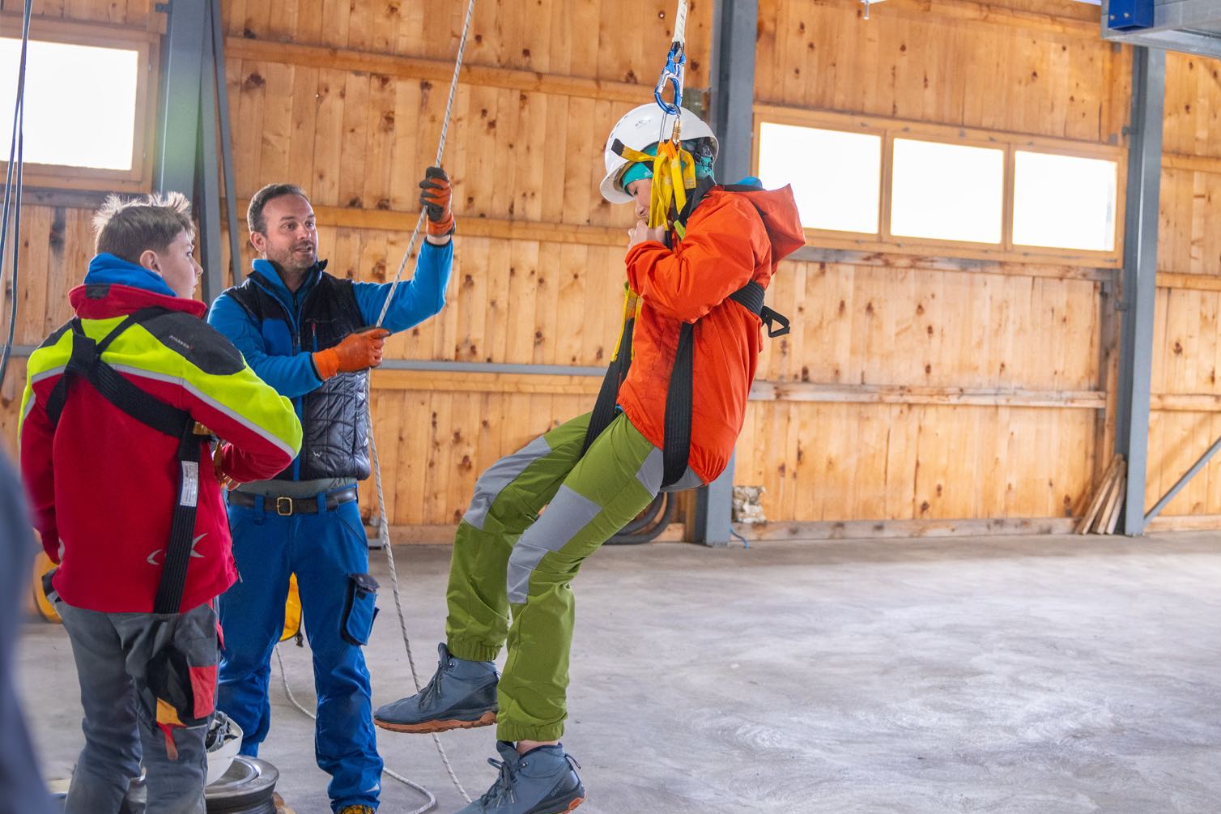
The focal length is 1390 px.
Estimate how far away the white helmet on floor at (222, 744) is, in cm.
432.4
